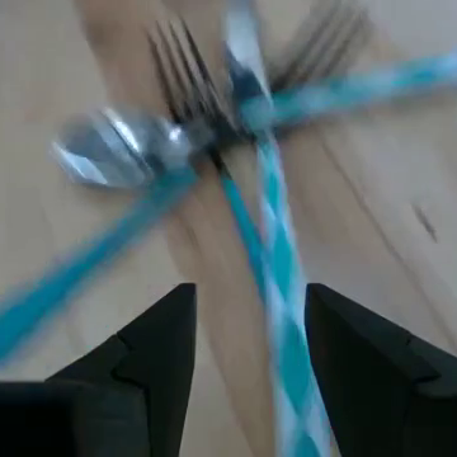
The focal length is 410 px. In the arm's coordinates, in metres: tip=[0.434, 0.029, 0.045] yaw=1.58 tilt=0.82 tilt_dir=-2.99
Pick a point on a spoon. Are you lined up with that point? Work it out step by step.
Spoon: at (107, 145)
Spot straight below the gripper: (262, 333)
Offset right in the image ≈ -0.058 m
Offset up in the image ≈ 0.073 m
Image right, in the arm's axes = (cos(yaw), sin(yaw)) = (cos(1.58), sin(1.58)) = (-0.009, 1.000)
Image up, in the arm's axes = (-sin(yaw), cos(yaw)) = (-1.000, -0.009)
Move = offset right * image right + offset up * image up = -0.058 * (-0.009, 1.000) + 0.073 * (-1.000, -0.009) = (-0.072, -0.059) m
New position = tip + move = (0.434, 0.029) + (-0.072, -0.059) = (0.362, -0.030) m
Distance to move = sqrt((-0.072)^2 + (-0.059)^2) = 0.093 m
Lined up (within 0.02 m)? 0.093 >= 0.02, so no
